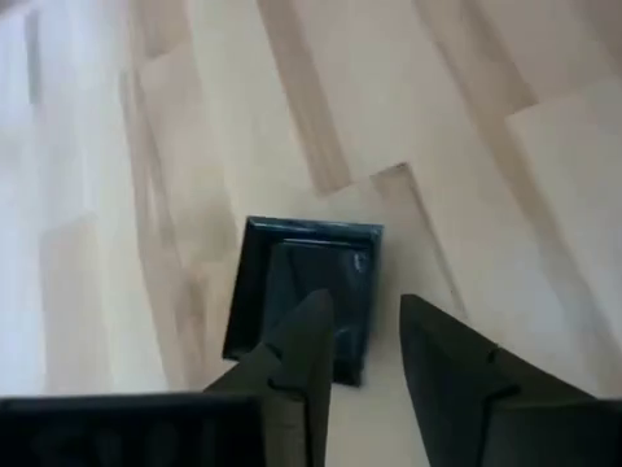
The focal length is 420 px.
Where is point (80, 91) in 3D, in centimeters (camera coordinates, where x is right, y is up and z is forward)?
(-14.9, 9.2, 27.7)

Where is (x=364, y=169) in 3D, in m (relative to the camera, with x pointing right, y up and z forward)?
(0.024, 0.029, 0.189)

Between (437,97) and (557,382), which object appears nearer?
(557,382)

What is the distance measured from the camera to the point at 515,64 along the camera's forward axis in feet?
0.569

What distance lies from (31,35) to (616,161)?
1.229 ft

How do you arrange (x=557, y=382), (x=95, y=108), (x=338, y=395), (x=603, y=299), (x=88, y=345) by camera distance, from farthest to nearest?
(x=95, y=108), (x=88, y=345), (x=338, y=395), (x=603, y=299), (x=557, y=382)

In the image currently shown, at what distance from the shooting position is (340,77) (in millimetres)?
205

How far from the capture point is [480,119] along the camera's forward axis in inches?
6.84

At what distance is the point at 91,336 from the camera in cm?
22.8

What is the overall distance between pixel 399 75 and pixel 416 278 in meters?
0.094

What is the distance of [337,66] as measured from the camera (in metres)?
0.207

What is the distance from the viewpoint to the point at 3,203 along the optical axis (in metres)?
0.282

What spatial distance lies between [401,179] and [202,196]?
10.3 cm

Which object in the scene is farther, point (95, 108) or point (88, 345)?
point (95, 108)

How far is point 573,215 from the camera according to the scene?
152 millimetres

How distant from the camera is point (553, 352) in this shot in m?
0.145

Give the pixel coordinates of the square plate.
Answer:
(301,292)

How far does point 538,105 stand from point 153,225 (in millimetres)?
194
